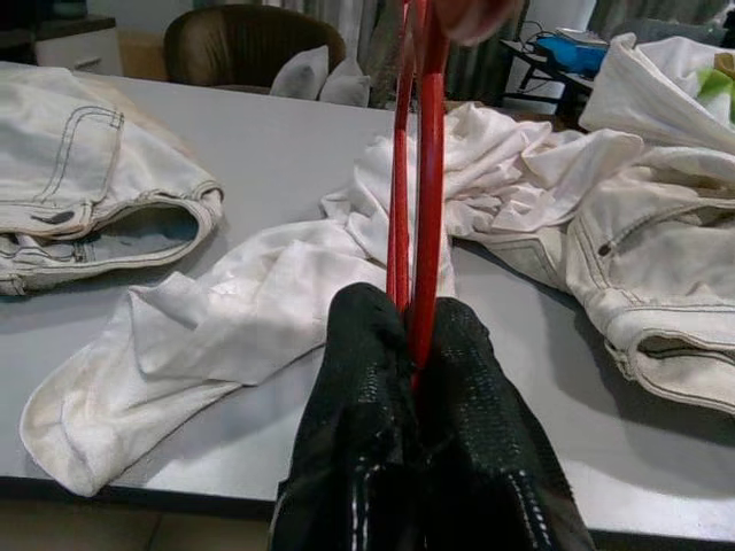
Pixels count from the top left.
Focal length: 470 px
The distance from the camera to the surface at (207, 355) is 21.7 cm.
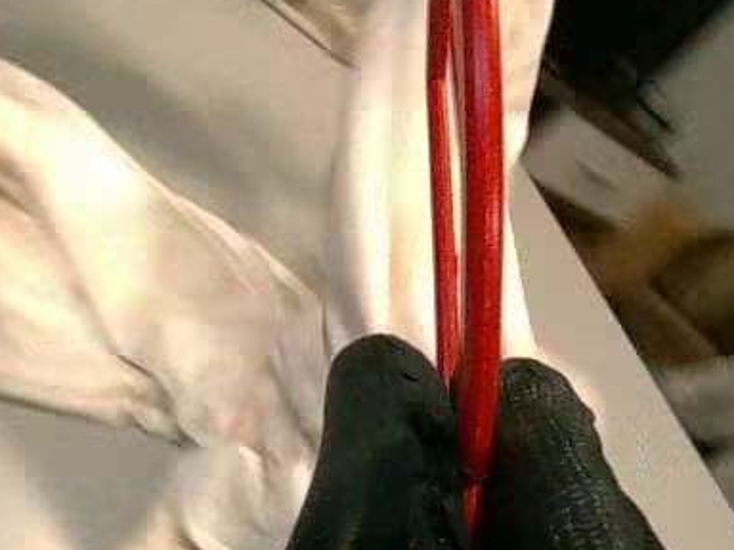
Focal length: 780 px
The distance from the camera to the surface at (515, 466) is 6.9 cm.
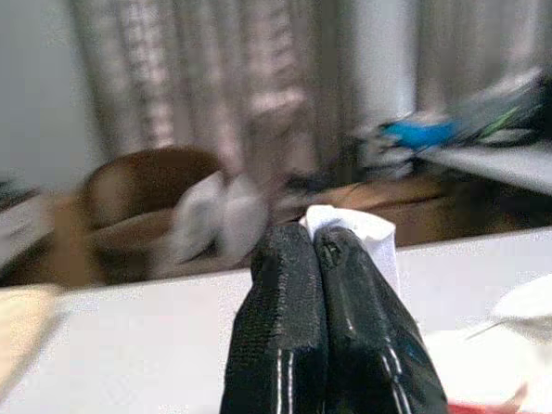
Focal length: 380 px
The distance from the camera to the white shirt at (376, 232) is 11.2 cm.
